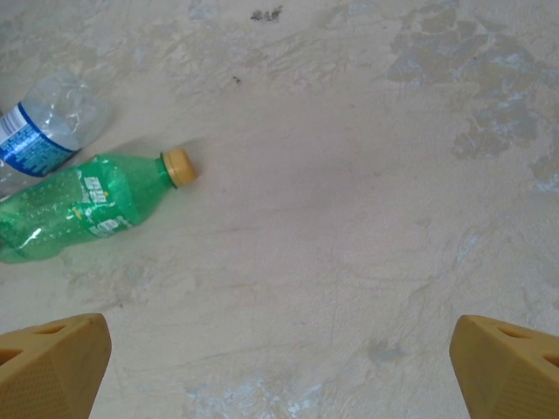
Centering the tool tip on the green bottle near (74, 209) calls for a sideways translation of fifteen centimetres to the left.
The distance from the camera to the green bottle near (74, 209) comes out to twenty-five centimetres.
